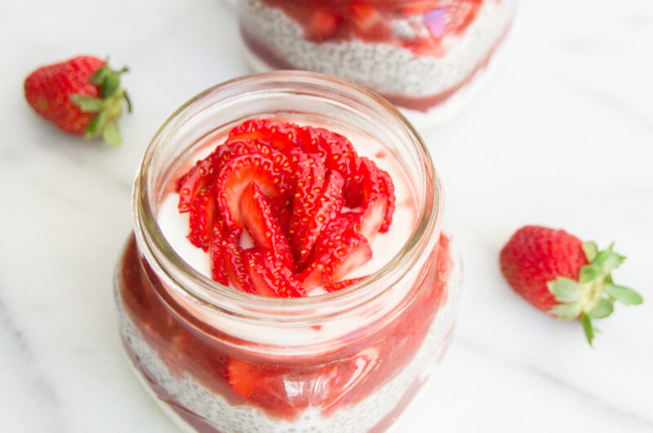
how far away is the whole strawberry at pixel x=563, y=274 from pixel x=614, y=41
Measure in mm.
128 mm
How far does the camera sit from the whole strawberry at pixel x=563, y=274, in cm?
33.8 cm
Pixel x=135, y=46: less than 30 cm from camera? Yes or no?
no
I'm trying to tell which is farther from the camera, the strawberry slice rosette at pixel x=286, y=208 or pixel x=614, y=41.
pixel x=614, y=41
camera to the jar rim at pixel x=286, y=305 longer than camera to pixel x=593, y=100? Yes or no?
no
